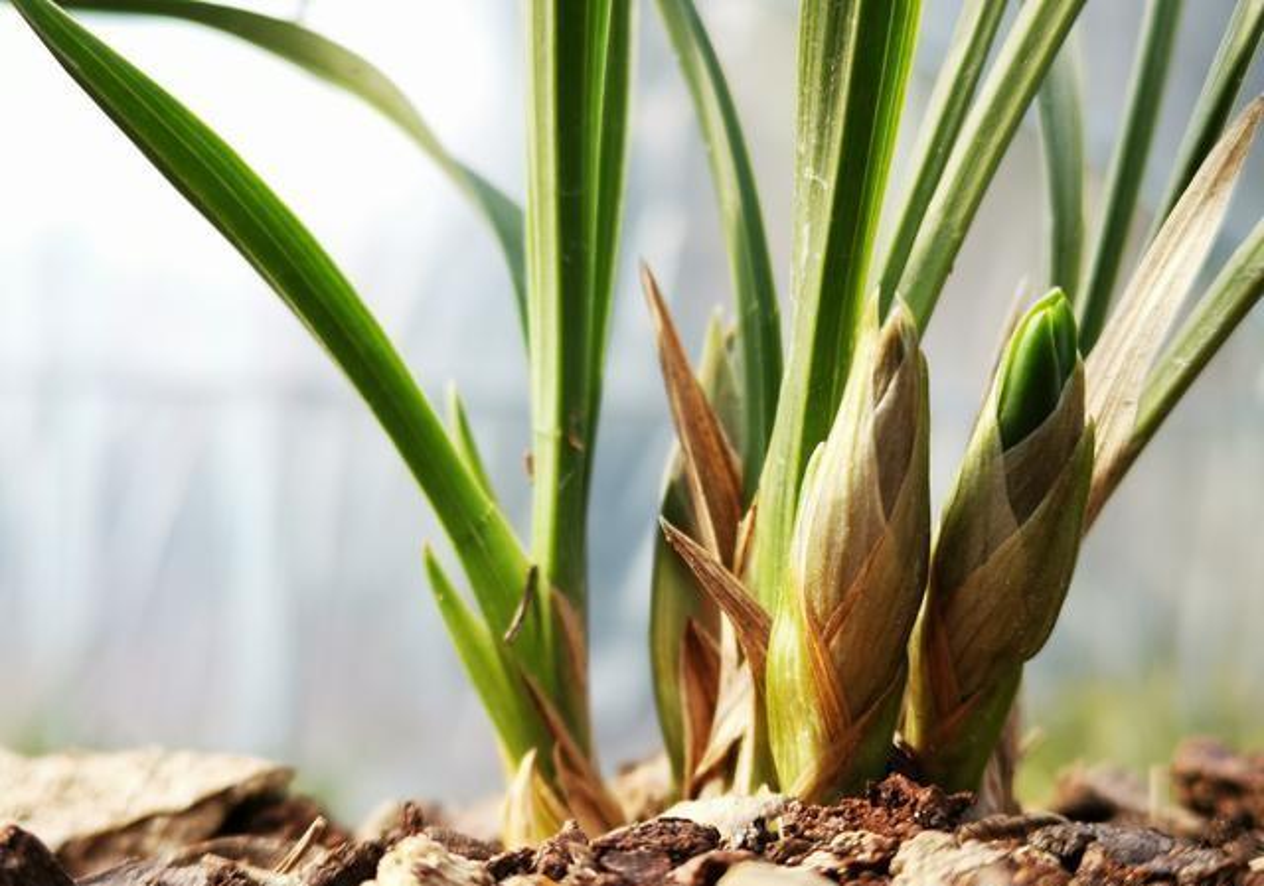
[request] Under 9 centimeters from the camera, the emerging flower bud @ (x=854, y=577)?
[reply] nope
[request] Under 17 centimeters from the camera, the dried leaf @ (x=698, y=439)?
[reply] nope
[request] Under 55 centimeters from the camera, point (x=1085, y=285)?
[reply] yep
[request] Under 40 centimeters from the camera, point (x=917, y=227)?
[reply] yep
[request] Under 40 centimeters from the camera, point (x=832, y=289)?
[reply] yep
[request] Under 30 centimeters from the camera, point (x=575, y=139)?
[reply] yep
